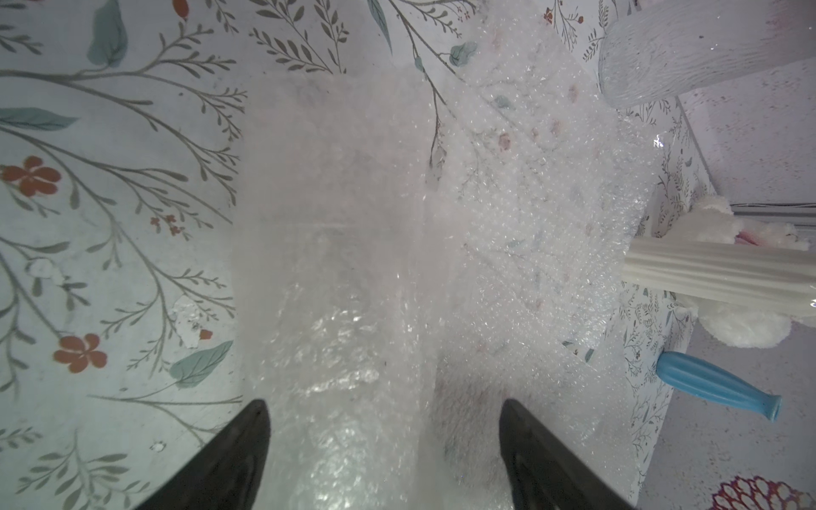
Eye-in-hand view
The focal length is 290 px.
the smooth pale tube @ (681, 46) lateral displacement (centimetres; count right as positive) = +26.2
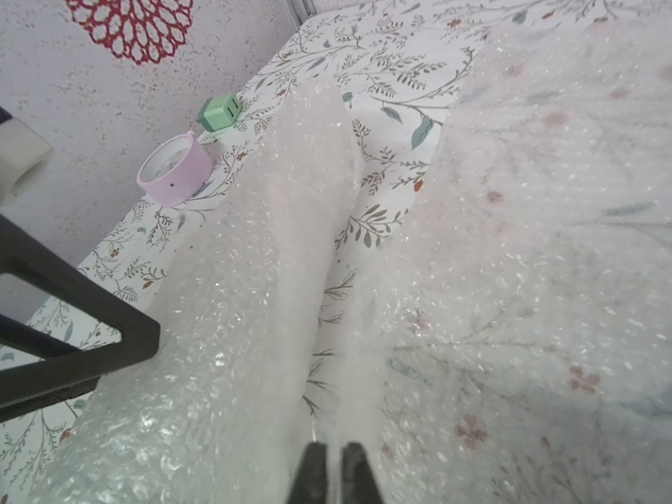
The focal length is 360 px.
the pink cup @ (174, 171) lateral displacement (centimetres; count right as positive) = -18.3
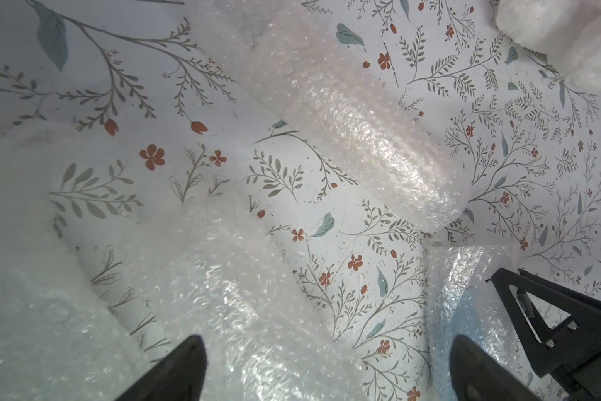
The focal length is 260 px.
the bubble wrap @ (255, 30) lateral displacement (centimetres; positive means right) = -5.0
